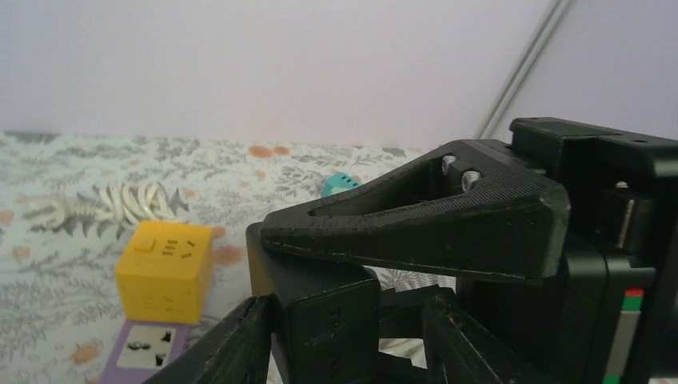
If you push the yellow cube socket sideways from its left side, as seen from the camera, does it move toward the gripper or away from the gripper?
Toward the gripper.

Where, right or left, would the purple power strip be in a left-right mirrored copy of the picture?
Right.

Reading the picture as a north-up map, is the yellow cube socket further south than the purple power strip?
No.

